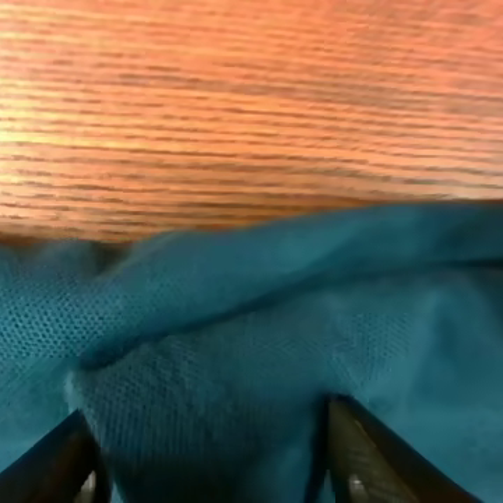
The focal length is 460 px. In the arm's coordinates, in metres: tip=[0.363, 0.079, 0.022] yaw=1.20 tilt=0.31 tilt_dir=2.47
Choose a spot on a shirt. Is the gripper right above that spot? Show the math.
Shirt: pixel (206, 391)
Going straight down, the gripper lands at: (229, 416)
Gap right in the image ≈ -0.005 m
Gap up in the image ≈ 0.008 m
Image right, in the arm's axes = (cos(yaw), sin(yaw)) = (cos(1.20), sin(1.20)) = (0.362, 0.932)
Image up, in the arm's axes = (-sin(yaw), cos(yaw)) = (-0.932, 0.362)
Move = gap right × image right + gap up × image up = -0.005 × (0.362, 0.932) + 0.008 × (-0.932, 0.362) = (-0.009, -0.002) m
New position = tip + move = (0.363, 0.079) + (-0.009, -0.002) = (0.354, 0.077) m
Length of the move = √((-0.009)² + (-0.002)²) = 0.009 m
Lined up (within 0.02 m)? 0.009 < 0.02, so yes
